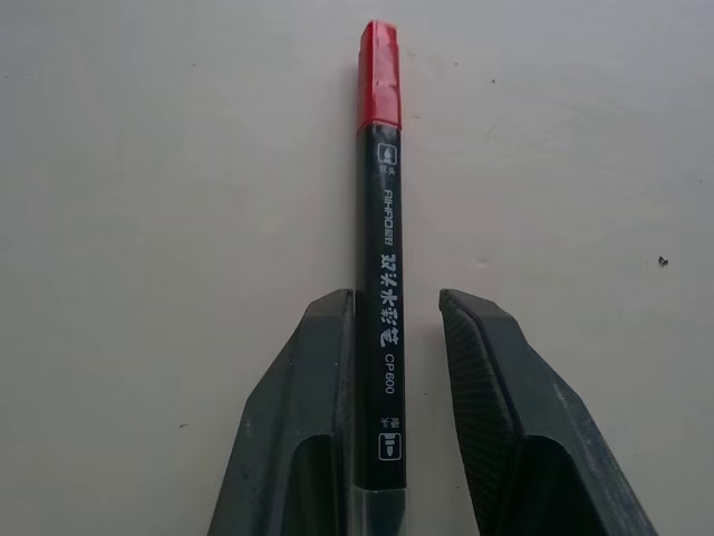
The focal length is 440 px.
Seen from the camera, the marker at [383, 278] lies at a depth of 4 inches.
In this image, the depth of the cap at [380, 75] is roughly 4 inches.
